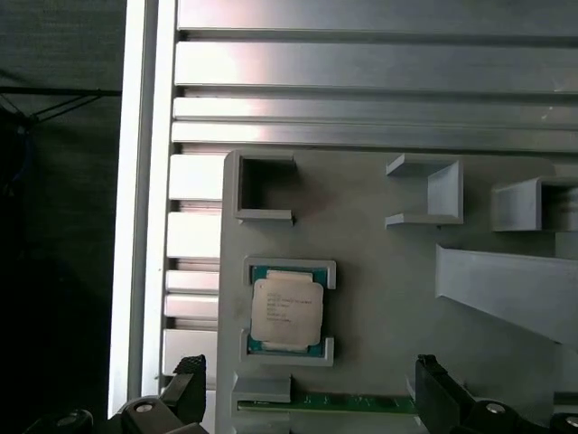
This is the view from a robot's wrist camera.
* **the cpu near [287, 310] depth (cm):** 21.9
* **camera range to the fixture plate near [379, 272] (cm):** 23.3
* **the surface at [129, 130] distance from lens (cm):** 24.8
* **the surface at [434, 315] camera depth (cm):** 23.1
